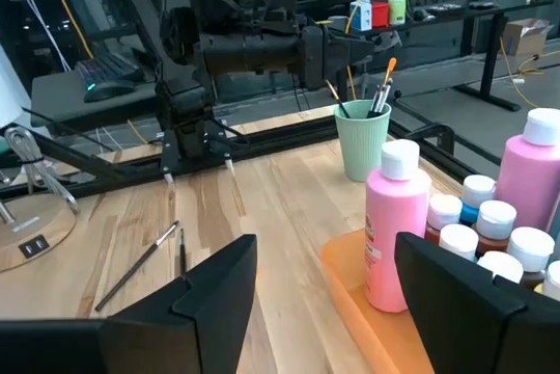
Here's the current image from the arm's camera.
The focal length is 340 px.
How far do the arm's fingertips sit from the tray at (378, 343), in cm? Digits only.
15.1
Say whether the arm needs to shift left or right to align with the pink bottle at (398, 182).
right
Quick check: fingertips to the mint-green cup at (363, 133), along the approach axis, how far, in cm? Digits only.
36.9
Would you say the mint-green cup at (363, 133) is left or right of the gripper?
right
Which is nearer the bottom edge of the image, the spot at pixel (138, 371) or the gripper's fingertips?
the spot at pixel (138, 371)
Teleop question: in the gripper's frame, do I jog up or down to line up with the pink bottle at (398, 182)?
down
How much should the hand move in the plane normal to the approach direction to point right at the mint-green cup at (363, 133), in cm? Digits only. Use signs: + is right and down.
7.7, 3.9
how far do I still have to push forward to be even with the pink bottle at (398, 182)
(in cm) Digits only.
14.0
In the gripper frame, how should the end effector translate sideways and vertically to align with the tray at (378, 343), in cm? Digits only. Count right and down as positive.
4.2, 12.2
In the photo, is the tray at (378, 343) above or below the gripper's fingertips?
below
